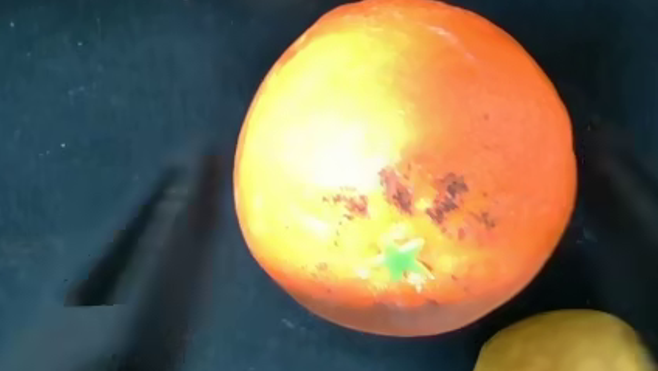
1. How wide do my fingers need to spread to hold the orange?
A: 2.4 in
B: 4.3 in
A
